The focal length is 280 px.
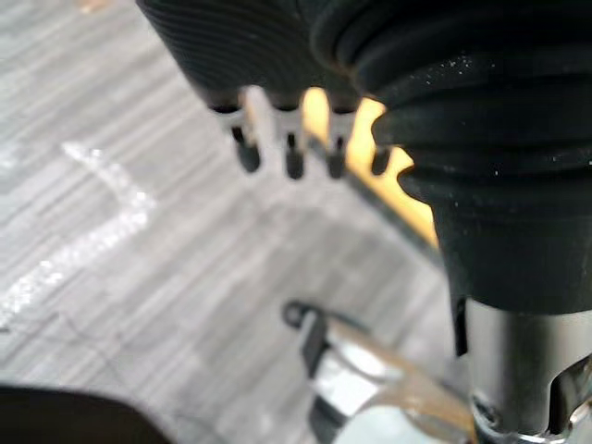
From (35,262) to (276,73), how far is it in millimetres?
658

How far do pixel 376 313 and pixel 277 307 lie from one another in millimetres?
194

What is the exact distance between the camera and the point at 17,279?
0.503 m

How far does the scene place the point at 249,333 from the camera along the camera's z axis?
20.40 inches

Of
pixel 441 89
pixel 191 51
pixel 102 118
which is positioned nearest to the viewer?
pixel 441 89

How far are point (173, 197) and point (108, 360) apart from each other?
1.036 feet

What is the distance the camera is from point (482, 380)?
2.96 inches

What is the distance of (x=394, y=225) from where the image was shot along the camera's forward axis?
23.49 inches

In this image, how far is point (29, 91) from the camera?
2.025ft

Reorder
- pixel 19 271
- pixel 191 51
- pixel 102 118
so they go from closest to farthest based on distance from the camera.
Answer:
pixel 191 51
pixel 19 271
pixel 102 118

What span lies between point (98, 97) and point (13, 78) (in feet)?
0.685

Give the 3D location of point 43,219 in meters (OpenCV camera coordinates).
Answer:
(-0.507, -0.020, 0.539)

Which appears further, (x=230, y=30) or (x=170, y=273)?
(x=170, y=273)

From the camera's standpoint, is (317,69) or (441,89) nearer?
(441,89)

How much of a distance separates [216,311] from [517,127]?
21.39 inches

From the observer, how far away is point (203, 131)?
61.9 centimetres

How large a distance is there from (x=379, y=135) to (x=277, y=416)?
551 mm

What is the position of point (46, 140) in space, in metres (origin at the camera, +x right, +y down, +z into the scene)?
(-0.546, -0.191, 0.587)

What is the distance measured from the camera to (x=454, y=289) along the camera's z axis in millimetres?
77

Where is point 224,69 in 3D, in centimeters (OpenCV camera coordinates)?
(-2.5, -4.9, 8.6)

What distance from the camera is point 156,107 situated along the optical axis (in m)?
0.630

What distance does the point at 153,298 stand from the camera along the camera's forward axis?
519mm

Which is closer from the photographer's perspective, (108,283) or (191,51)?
(191,51)
